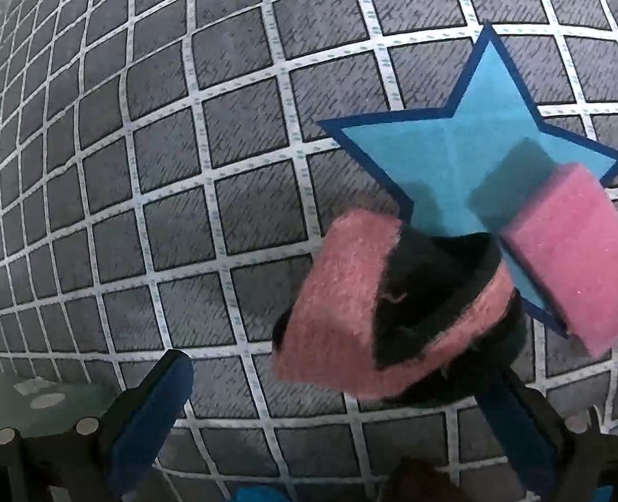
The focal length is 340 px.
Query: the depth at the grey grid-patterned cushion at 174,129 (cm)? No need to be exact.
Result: 16 centimetres
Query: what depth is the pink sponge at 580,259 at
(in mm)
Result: 101 millimetres
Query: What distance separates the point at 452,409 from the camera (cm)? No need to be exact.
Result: 13 centimetres
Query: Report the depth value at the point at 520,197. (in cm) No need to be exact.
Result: 12 centimetres
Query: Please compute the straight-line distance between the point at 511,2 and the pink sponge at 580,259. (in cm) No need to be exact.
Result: 13 centimetres
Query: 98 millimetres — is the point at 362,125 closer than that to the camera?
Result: no
